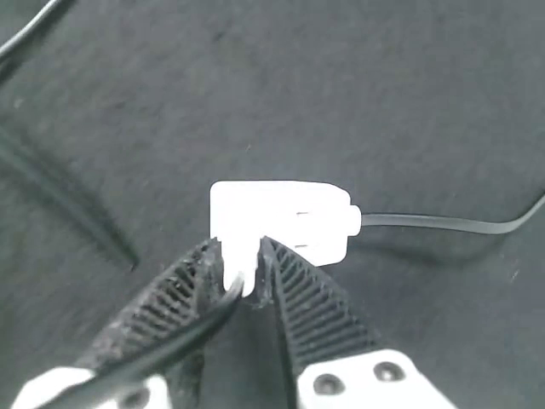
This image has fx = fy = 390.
(1) depth from camera for the small white plug near (240, 267)
Solution: The range from the camera to the small white plug near (240, 267) is 12.7 centimetres.
(2) depth from camera for the spot at (136, 58)
Solution: The range from the camera to the spot at (136, 58) is 14.5 centimetres.
(3) depth from camera for the spot at (193, 344)
Solution: The range from the camera to the spot at (193, 344) is 8.6 centimetres.
(4) depth from camera for the spot at (435, 32)
Solution: The range from the camera to the spot at (435, 32) is 18.2 centimetres.
(5) depth from camera for the spot at (195, 273)
Solution: The range from the camera to the spot at (195, 273) is 10.9 centimetres.
